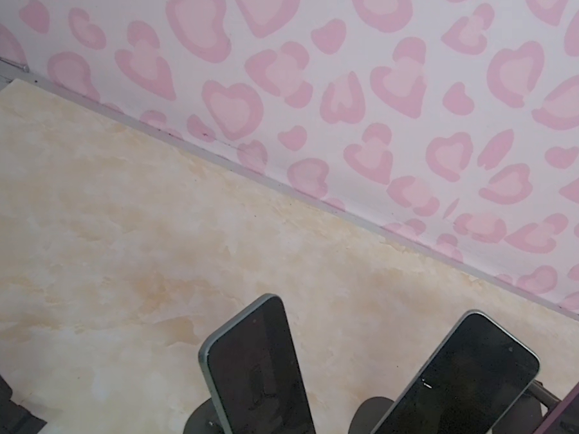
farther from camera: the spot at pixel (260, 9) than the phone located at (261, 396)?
yes
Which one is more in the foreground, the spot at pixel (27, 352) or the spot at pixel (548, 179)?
the spot at pixel (27, 352)
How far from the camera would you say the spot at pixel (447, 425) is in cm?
31.8cm
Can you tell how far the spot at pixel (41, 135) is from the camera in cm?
51.8cm
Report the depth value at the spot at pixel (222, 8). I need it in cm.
49.3cm
